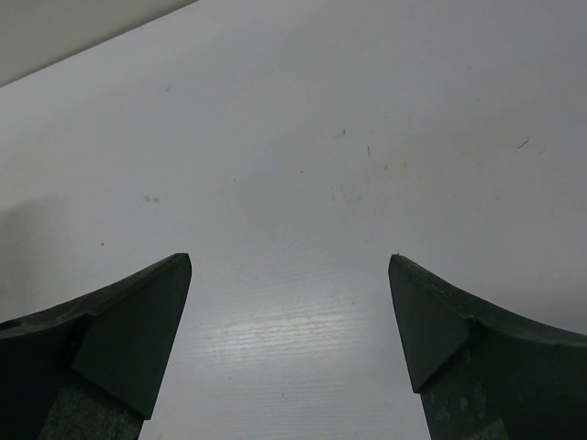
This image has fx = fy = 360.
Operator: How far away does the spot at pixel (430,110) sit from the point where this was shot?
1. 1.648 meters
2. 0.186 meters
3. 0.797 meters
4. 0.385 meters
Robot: 4
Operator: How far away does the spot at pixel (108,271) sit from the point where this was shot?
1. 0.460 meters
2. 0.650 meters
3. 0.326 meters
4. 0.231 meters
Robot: 1
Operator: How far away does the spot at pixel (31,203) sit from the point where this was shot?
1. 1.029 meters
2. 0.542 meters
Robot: 2
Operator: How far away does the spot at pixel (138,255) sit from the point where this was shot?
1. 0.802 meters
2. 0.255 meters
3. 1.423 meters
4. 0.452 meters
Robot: 4
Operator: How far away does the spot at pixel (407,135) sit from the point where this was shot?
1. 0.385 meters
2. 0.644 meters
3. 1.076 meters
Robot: 1
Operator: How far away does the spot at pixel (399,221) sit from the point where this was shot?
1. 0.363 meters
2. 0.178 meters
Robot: 1
